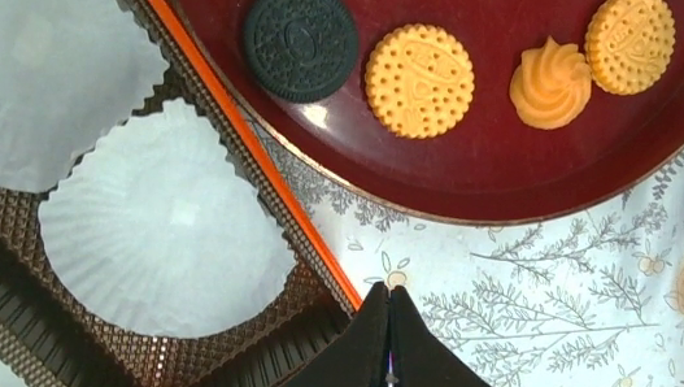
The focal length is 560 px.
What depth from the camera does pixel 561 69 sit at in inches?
9.82

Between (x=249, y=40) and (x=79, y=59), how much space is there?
0.206 ft

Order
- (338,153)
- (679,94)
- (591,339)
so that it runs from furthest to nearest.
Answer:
(591,339) > (679,94) > (338,153)

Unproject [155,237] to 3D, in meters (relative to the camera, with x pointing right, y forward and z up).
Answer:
(-0.077, 0.240, -0.018)

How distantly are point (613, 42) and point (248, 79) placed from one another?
168 millimetres

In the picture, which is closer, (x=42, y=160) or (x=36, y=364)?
(x=36, y=364)

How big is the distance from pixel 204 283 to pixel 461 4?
0.166 meters

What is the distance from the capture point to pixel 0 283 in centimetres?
21.2

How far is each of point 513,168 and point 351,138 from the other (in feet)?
0.272

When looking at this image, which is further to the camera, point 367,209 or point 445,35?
point 367,209

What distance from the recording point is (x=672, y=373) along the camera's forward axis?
32.6cm

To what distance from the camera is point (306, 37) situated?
225 mm

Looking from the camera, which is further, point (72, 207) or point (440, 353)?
point (72, 207)

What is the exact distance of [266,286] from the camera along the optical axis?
0.827ft

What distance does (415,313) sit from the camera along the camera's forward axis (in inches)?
4.74

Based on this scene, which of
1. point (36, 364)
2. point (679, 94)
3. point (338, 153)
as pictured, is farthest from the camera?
point (679, 94)

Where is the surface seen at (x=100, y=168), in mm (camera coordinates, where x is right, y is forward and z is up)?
(-91, 222, 9)

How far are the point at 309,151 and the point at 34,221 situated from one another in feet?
0.357

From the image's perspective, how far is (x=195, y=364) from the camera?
0.251m

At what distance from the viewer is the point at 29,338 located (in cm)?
20.5

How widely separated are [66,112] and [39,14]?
0.035 meters

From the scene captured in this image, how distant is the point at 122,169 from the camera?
22.8 centimetres

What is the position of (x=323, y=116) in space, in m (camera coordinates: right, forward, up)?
(-0.007, 0.245, 0.033)
